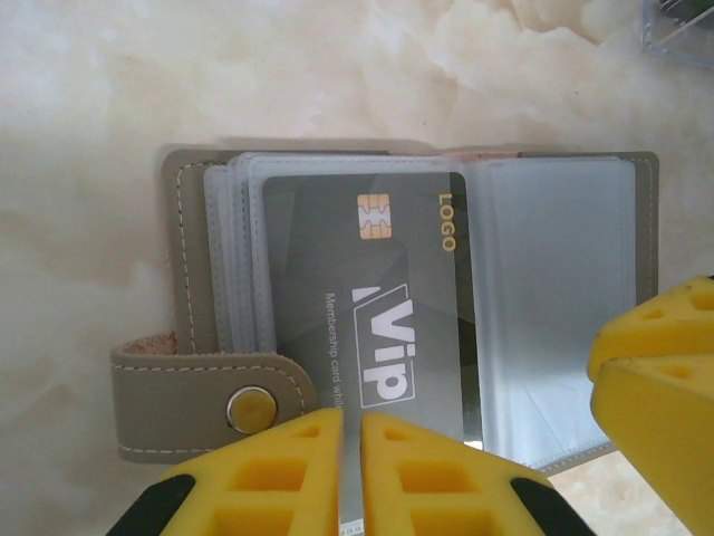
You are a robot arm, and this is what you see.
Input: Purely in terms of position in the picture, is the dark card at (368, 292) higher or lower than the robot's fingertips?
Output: Higher
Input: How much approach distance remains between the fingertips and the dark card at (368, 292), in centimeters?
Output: 2.8 centimeters
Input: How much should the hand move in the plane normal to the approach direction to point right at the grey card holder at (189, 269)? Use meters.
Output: Left 0.039 meters / up 0.027 meters
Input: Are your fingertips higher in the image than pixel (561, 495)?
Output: Yes
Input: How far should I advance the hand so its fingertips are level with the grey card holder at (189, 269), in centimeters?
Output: 2.5 centimeters
